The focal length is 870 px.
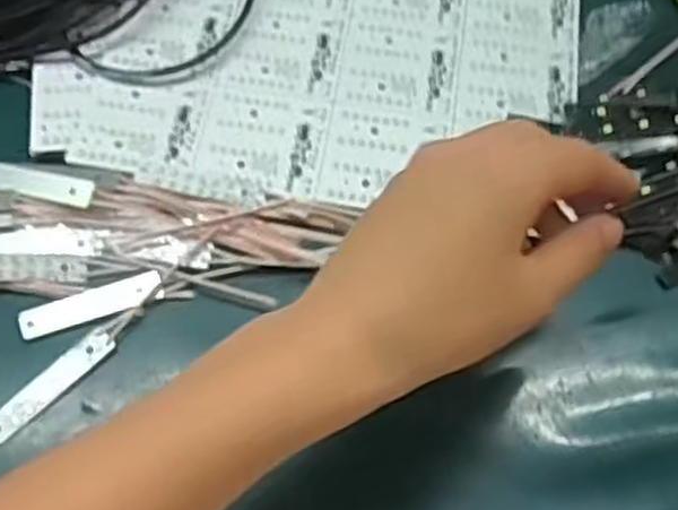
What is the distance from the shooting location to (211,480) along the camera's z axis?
25.0 cm

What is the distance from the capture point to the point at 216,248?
373mm

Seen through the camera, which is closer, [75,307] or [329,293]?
[329,293]

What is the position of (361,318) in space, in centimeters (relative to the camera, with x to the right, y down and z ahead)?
(0.6, 1.9, 25.5)

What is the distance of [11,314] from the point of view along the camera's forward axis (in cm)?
36.0

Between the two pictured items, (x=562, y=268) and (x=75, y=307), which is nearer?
(x=562, y=268)

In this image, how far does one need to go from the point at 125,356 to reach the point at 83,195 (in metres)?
0.075

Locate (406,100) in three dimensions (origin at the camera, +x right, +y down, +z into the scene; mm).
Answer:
(32, -74, 416)

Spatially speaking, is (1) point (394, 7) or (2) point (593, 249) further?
(1) point (394, 7)

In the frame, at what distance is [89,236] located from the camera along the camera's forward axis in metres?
0.376

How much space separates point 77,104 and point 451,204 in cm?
21.7

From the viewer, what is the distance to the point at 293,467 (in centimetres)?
39.6

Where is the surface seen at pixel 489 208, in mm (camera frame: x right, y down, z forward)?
(45, -14, 260)

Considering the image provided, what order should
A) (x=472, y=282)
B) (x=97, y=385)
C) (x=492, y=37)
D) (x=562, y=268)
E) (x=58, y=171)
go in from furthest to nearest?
(x=492, y=37) > (x=58, y=171) > (x=97, y=385) > (x=562, y=268) > (x=472, y=282)

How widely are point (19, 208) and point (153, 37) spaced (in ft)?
0.361

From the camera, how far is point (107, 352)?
1.159ft

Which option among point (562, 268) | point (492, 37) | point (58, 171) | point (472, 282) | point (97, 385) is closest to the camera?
point (472, 282)

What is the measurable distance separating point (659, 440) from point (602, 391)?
0.028m

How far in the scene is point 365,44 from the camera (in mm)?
432

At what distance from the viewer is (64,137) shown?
0.393m

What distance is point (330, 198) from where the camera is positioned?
1.259 ft

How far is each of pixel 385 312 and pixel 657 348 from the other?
0.172m

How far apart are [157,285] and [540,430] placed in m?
0.169
